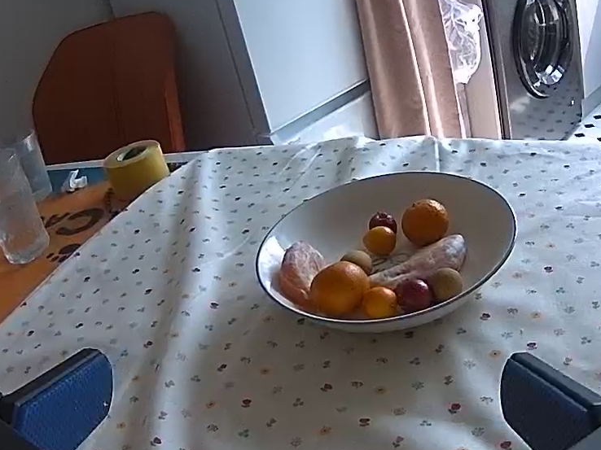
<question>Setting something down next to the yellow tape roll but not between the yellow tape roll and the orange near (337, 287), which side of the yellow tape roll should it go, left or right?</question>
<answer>left</answer>
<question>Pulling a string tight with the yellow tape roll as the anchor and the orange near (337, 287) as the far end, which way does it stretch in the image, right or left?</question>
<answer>right</answer>
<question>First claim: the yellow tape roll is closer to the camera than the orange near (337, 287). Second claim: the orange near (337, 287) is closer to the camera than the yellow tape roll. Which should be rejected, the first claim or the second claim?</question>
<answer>the first claim</answer>
